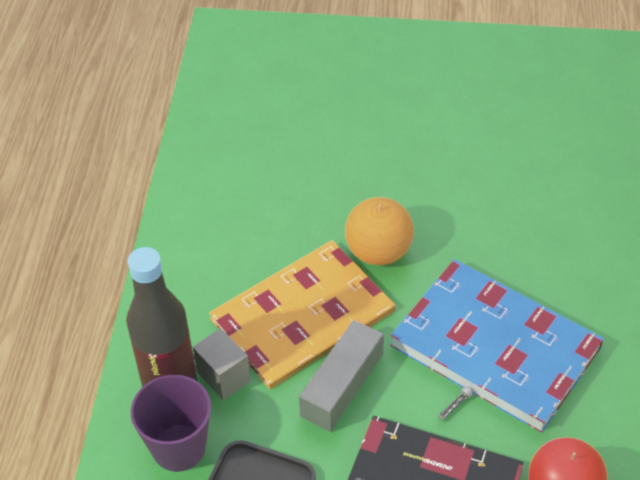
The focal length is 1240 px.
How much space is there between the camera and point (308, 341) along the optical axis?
54.02 inches

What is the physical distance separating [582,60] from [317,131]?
0.378 m

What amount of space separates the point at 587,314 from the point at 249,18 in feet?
2.144

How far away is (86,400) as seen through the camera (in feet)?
6.820

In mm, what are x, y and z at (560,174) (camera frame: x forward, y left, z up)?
(1537, -299, 81)

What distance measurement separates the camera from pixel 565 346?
1.351m

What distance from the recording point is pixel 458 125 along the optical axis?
1594 millimetres

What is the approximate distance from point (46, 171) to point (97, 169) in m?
0.099

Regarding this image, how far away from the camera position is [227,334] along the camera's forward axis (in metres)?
1.381

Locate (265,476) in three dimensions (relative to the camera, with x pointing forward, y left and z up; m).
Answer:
(1.277, 0.056, -0.244)

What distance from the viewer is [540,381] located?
1323 millimetres

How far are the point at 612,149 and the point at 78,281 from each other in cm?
106.9

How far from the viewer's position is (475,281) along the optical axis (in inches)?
55.50

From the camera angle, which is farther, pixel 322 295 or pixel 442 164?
pixel 442 164

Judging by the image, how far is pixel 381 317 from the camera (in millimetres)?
1400

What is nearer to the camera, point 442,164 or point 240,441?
point 240,441

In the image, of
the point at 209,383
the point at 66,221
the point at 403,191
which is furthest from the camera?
the point at 66,221

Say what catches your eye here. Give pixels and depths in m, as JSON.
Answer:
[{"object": "bottle", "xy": [157, 322], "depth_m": 1.212}]
